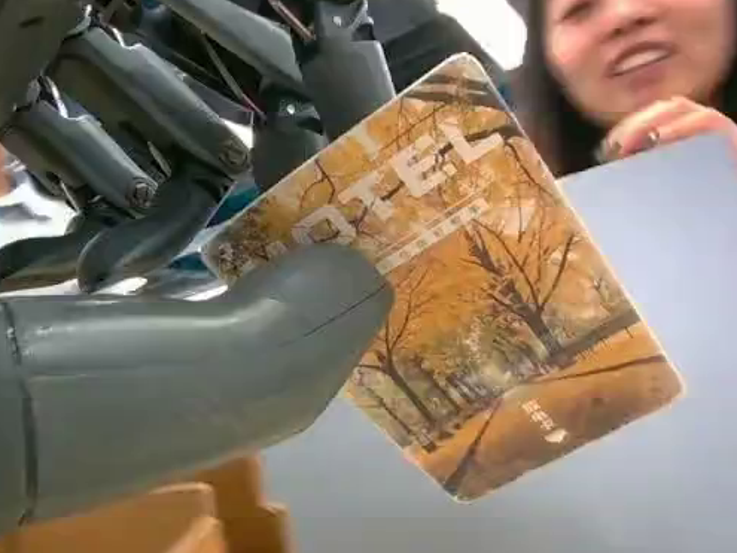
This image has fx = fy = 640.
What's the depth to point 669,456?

About 11.5 inches from the camera.

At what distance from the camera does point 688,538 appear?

11.2 inches, roughly.

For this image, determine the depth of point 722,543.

Roughly 10.9 inches from the viewpoint.

